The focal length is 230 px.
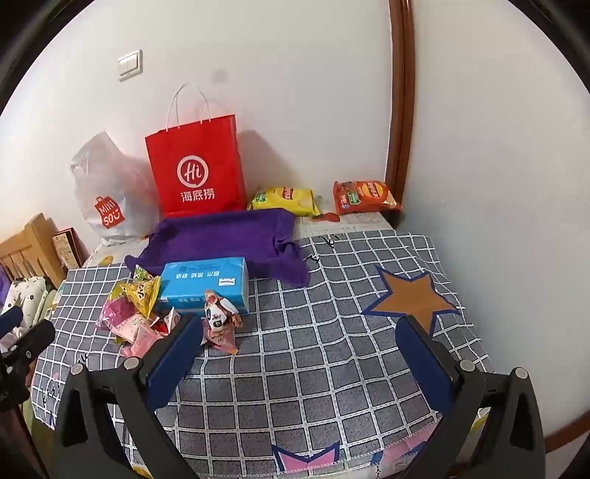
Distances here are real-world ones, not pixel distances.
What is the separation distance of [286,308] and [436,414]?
11.28 inches

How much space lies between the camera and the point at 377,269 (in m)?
0.435

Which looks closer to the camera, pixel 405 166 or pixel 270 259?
pixel 270 259

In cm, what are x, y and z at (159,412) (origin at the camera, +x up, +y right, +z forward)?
(-22.1, -19.0, 20.5)

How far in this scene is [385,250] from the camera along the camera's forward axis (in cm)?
48.2

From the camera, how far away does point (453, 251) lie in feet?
1.528

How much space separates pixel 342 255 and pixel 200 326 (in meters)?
0.399

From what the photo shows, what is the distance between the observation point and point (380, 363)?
0.900ft

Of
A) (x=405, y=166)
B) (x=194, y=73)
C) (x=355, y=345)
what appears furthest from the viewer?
(x=405, y=166)

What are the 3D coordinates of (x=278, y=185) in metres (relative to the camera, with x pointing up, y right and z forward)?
(0.198, -0.065, 0.672)

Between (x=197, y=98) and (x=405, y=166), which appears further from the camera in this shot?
(x=405, y=166)

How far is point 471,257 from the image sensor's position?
0.403m

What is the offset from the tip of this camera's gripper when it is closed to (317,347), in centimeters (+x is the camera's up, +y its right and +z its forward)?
(-10.3, 2.5, 17.7)

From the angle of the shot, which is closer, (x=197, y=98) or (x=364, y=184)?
(x=197, y=98)

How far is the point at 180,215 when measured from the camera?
55.4 centimetres

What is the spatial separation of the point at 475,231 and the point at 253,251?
0.492 meters

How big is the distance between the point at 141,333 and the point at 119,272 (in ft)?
0.876

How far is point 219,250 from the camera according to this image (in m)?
0.485

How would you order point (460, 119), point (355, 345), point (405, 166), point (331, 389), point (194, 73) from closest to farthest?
1. point (331, 389)
2. point (355, 345)
3. point (460, 119)
4. point (194, 73)
5. point (405, 166)

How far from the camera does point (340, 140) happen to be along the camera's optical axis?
2.022ft

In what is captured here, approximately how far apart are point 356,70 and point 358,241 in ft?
1.645

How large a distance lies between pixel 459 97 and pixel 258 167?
0.580 m

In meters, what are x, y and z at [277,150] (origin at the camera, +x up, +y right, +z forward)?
(0.290, -0.063, 0.608)

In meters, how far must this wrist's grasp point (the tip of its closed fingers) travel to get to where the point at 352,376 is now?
0.195

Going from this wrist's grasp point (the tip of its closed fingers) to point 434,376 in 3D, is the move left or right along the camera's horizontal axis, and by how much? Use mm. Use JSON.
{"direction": "right", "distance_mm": 49}

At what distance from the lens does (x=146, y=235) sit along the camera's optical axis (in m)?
0.546

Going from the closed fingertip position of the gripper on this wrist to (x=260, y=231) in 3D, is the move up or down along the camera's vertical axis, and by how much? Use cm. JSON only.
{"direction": "up", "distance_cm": 8.1}
